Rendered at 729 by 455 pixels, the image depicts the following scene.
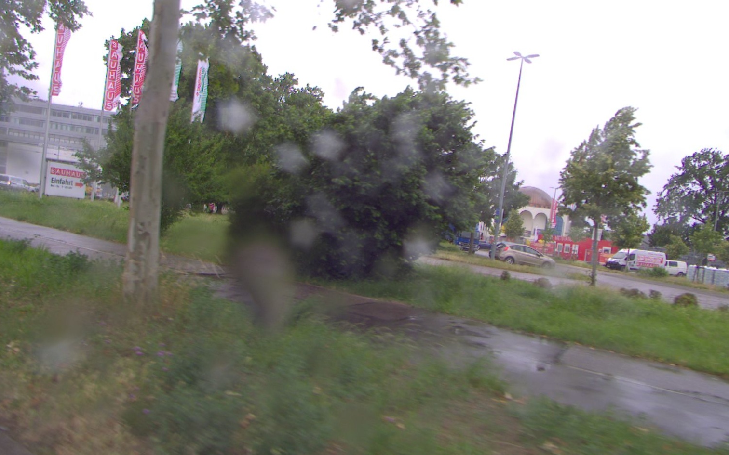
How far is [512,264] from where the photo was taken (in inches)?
1213

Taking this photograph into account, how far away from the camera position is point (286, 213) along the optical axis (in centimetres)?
1187

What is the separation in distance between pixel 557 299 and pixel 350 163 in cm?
677

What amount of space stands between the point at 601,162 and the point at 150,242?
14.9m

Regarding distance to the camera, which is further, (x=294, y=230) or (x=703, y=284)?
(x=703, y=284)

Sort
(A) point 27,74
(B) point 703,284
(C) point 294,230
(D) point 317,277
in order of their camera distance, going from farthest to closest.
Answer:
(B) point 703,284 → (A) point 27,74 → (C) point 294,230 → (D) point 317,277

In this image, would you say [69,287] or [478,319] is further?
[478,319]

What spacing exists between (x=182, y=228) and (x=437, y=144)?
45.3 feet

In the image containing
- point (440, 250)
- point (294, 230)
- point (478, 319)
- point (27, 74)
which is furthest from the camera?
point (27, 74)

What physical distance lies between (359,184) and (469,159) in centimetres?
473

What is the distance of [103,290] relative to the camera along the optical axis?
6651 millimetres

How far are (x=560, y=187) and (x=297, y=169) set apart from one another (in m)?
10.9

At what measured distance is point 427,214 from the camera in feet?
36.3

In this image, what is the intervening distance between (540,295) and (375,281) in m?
4.84

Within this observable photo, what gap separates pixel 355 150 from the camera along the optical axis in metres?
10.6

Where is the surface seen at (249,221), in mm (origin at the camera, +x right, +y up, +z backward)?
(-3157, 159, -13059)

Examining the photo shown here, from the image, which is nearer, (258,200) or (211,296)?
(211,296)

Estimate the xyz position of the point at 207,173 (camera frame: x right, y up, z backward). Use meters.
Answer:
(-5.41, 1.80, -16.30)

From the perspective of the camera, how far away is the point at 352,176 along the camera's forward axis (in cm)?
1062

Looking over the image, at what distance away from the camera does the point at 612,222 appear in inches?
640

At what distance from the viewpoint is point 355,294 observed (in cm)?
1064

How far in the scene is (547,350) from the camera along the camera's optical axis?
7.42 meters

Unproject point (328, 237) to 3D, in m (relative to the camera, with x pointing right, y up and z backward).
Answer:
(-0.92, -0.23, -12.03)
